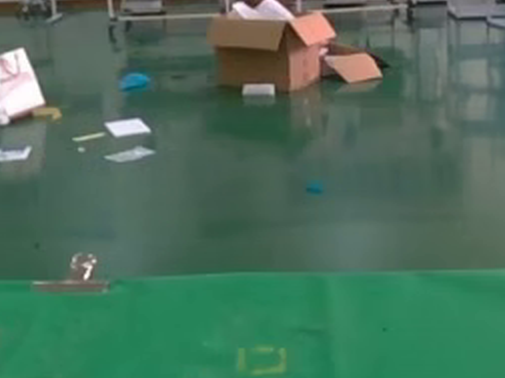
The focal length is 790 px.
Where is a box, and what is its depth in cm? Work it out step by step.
Position in the image: (259, 51)
Edge pixels: (215, 53), (319, 51)
Size in the image = sqrt((319 - 215)^2 + (53 - 51)^2) = 104 px
Real size: about 57.5 cm
Depth = focal length * real size / size in the image = 790 * 57.5 / 104 = 436.8 cm
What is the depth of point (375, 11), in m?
7.063
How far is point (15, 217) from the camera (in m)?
2.935
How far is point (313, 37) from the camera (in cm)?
424.4
